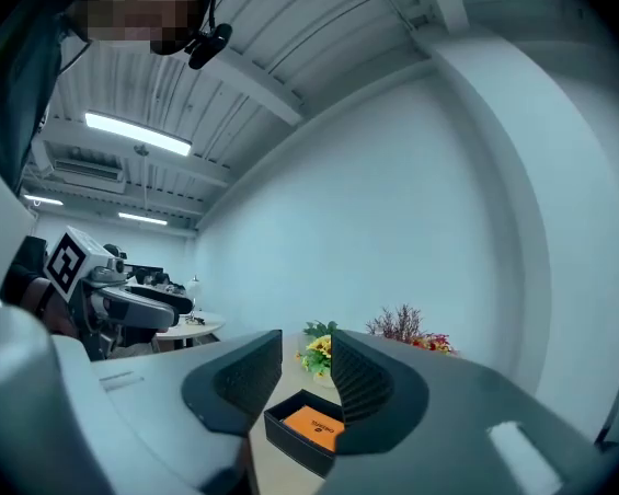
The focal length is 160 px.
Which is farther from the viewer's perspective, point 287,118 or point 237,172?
point 237,172

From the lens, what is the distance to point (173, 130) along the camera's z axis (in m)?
1.603

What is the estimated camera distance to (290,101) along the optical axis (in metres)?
1.363

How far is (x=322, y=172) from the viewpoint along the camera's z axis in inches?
53.64

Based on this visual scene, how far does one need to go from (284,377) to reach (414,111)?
171.6 centimetres

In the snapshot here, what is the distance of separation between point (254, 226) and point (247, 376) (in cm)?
208.3

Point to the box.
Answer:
(310, 427)

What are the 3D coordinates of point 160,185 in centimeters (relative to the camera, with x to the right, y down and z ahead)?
(-338.2, -142.5, 285.4)

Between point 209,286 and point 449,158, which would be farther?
point 209,286

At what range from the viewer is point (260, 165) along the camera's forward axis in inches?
81.19

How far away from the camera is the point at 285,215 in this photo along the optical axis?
163.2 cm

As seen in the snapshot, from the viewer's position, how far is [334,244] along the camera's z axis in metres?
1.196

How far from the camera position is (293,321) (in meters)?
1.366

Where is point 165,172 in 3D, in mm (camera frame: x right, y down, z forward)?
(-2862, -1515, 2504)

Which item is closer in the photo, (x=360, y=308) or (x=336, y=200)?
(x=360, y=308)

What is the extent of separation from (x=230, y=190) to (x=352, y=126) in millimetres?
2305

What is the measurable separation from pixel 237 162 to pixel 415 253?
2884 millimetres

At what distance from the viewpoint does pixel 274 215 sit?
5.767ft
